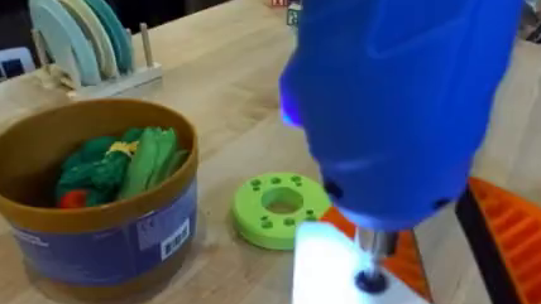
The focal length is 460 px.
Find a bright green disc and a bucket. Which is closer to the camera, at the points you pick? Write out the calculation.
Bright green disc: at (279, 199), depth ≈ 42.8 cm
Bucket: at (105, 249), depth ≈ 29.0 cm
Comparison: 29.0 < 42.8
Closer: bucket
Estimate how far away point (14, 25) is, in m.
1.355
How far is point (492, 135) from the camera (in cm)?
58.3
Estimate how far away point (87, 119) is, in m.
0.373
